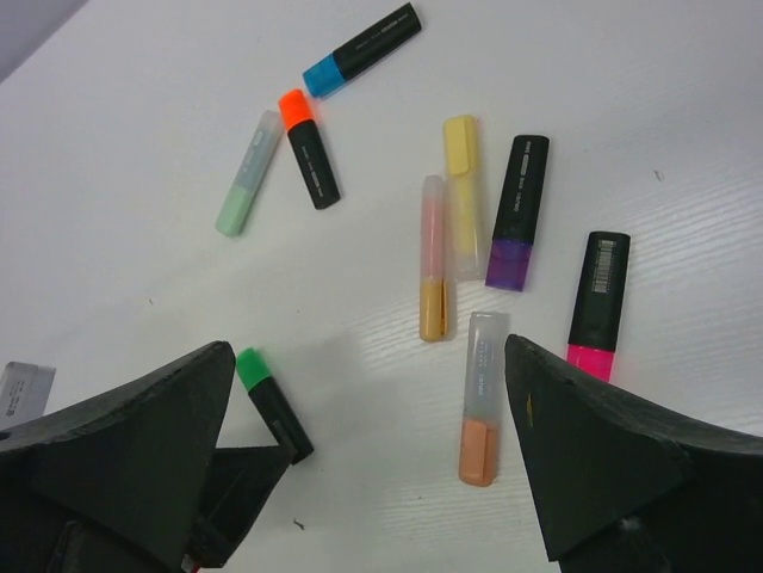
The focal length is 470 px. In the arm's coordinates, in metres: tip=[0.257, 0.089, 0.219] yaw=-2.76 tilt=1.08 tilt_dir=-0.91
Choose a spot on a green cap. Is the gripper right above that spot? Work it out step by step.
Green cap: pixel (253, 369)
Spot straight below the gripper: (509, 352)
Gap right in the image: about -0.214 m
Gap up in the image: about -0.013 m
Image right, in the arm's axes = (cos(yaw), sin(yaw)) = (cos(-2.76), sin(-2.76)) = (-0.928, -0.372)
Image up, in the arm's axes = (-sin(yaw), cos(yaw)) = (0.372, -0.928)
Move = gap right * image right + gap up * image up = -0.214 * (-0.928, -0.372) + (-0.013) * (0.372, -0.928) = (0.194, 0.092) m
New position = tip + move = (0.257, 0.089) + (0.194, 0.092) = (0.451, 0.181) m
Length of the move = sqrt(0.194^2 + 0.092^2) = 0.215 m
Lined up (within 0.02 m)? 0.215 >= 0.02, so no
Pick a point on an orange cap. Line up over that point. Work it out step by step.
Orange cap: pixel (295, 108)
Spot straight below the gripper: (509, 352)
Gap right in the image: about -0.163 m
Gap up in the image: about 0.204 m
Image right, in the arm's axes = (cos(yaw), sin(yaw)) = (cos(-2.76), sin(-2.76)) = (-0.928, -0.372)
Image up, in the arm's axes = (-sin(yaw), cos(yaw)) = (0.372, -0.928)
Move = gap right * image right + gap up * image up = -0.163 * (-0.928, -0.372) + 0.204 * (0.372, -0.928) = (0.227, -0.129) m
New position = tip + move = (0.257, 0.089) + (0.227, -0.129) = (0.484, -0.040) m
Length of the move = sqrt(0.227^2 + (-0.129)^2) = 0.261 m
Lined up before the move (within 0.02 m)? 0.261 >= 0.02, so no
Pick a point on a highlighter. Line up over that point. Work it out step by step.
Highlighter: pixel (303, 134)
Spot straight below the gripper: (509, 352)
Gap right in the image: about -0.155 m
Gap up in the image: about 0.180 m
Image right, in the arm's axes = (cos(yaw), sin(yaw)) = (cos(-2.76), sin(-2.76)) = (-0.928, -0.372)
Image up, in the arm's axes = (-sin(yaw), cos(yaw)) = (0.372, -0.928)
Move = gap right * image right + gap up * image up = -0.155 * (-0.928, -0.372) + 0.180 * (0.372, -0.928) = (0.211, -0.109) m
New position = tip + move = (0.257, 0.089) + (0.211, -0.109) = (0.468, -0.020) m
Length of the move = sqrt(0.211^2 + (-0.109)^2) = 0.237 m
Lined up before the move (within 0.02 m)? 0.237 >= 0.02, so no
